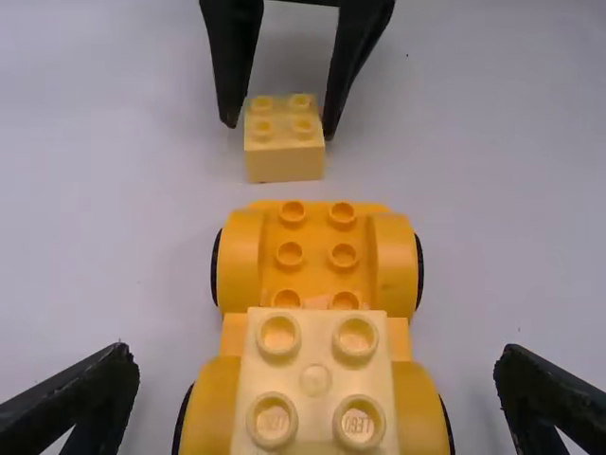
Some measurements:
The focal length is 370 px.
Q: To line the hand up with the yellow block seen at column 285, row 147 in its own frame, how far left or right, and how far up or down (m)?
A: In the end effector's frame, pointing the fingers straight at the yellow block seen at column 285, row 147 calls for a shift of 0.01 meters left and 0.04 meters up.
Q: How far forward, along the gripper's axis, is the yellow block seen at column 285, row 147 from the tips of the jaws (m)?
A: Around 0.08 meters forward.
